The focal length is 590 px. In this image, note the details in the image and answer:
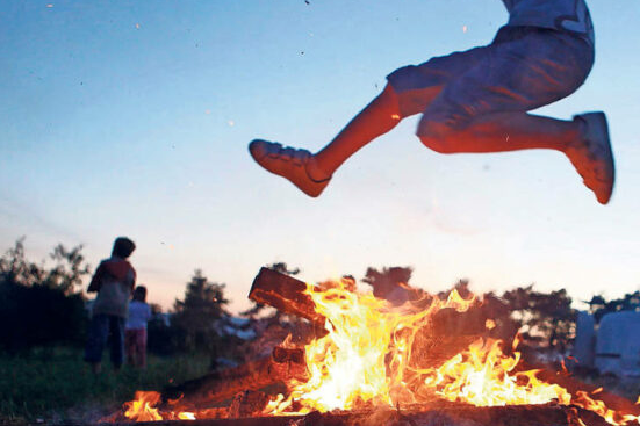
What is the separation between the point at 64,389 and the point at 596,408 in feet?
17.0

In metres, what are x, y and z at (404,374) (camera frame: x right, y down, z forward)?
(0.59, 1.12, 4.04)

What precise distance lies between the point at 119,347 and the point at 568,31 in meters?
7.47

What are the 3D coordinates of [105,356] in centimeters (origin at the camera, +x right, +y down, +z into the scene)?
(-407, 274, 1135)

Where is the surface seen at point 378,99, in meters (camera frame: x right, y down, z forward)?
(0.29, -0.56, 2.92)

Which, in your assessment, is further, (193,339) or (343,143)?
(193,339)

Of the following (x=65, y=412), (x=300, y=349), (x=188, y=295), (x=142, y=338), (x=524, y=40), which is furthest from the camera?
(x=188, y=295)

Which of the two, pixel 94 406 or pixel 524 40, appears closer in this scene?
pixel 524 40

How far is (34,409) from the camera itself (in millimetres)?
5350

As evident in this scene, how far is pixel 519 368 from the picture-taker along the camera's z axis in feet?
13.9

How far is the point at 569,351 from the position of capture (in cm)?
1401

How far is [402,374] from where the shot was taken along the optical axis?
3.95m

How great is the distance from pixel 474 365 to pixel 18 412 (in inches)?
153

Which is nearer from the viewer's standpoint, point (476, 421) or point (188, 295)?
point (476, 421)

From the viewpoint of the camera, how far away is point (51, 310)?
520 inches

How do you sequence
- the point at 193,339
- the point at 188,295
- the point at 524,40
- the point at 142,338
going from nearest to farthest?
the point at 524,40, the point at 142,338, the point at 193,339, the point at 188,295

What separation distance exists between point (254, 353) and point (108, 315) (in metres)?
2.07

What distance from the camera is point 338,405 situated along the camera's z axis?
3748 millimetres

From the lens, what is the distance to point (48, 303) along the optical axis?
13258 millimetres

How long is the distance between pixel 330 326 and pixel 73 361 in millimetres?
7964

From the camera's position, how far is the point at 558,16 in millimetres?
2620

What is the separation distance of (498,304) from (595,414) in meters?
1.41

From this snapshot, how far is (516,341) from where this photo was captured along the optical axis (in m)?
4.34
